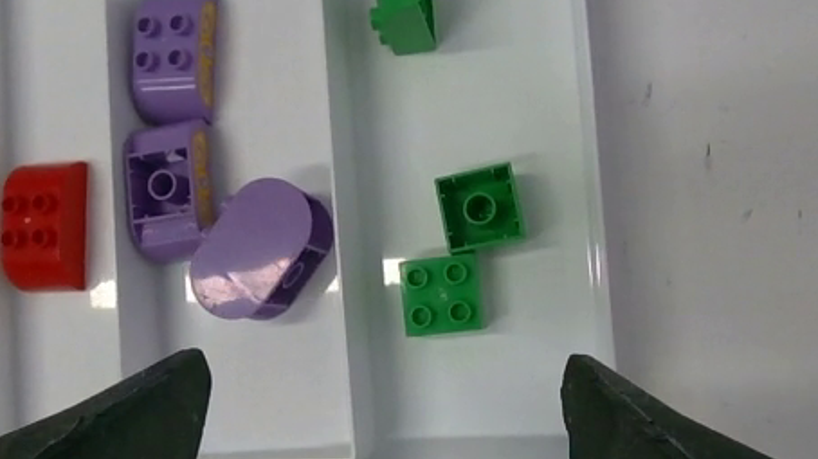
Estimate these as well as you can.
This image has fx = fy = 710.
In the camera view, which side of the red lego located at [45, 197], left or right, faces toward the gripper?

right

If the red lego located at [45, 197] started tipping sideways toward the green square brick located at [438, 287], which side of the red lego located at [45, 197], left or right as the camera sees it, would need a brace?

right

